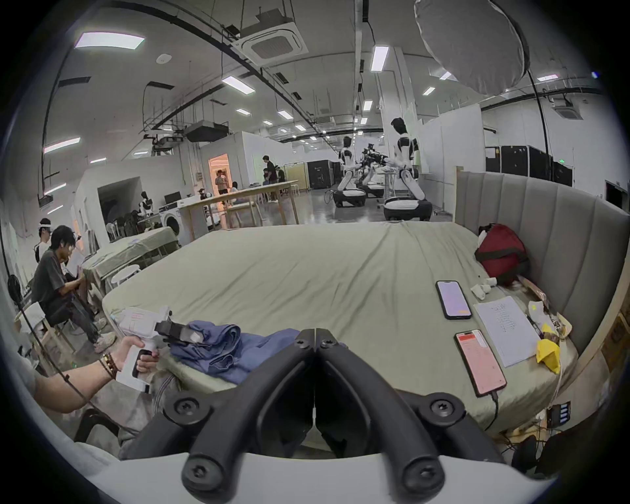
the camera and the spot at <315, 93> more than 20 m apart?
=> No.
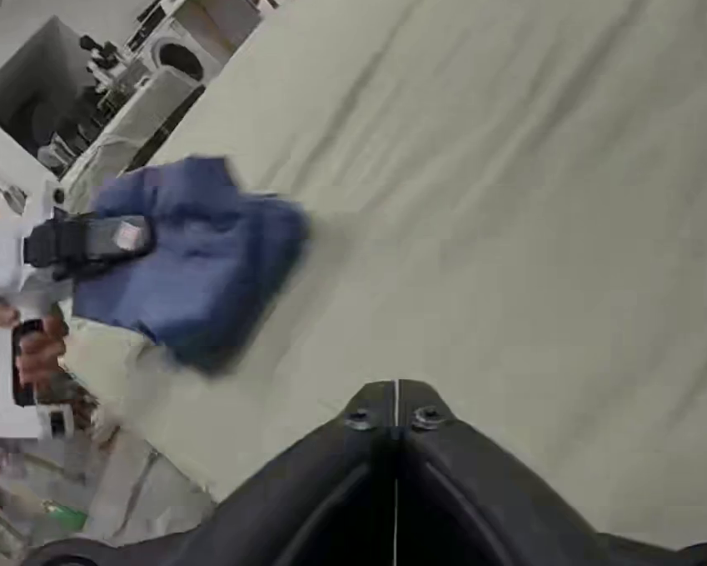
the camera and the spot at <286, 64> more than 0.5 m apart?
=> Yes.
